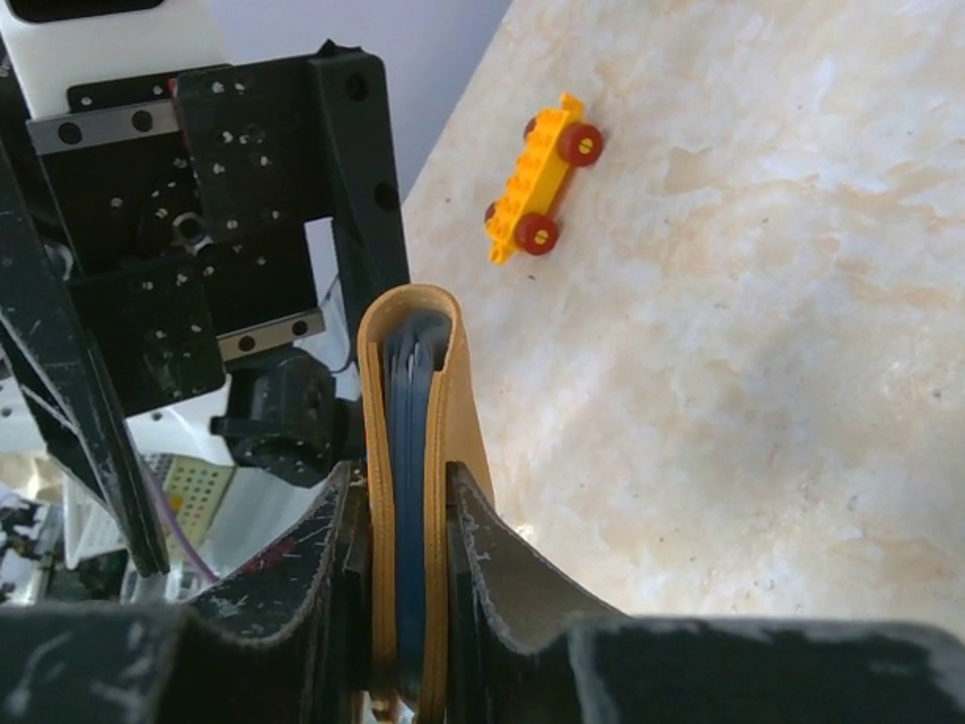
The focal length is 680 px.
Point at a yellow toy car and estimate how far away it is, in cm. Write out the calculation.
Location: (539, 175)
Edge pixels: (500, 262), (583, 103)
Size in pixels = √((583 - 500)² + (262 - 103)²) = 179 px
Actual size ≈ 11.8 cm
Distance = focal length × actual size / size in pixels = 680 × 11.8 / 179 = 44.8 cm
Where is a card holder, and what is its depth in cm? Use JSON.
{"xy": [443, 393], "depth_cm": 12.0}
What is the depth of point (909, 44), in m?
0.29
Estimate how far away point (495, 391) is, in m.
0.48
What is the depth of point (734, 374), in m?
0.32
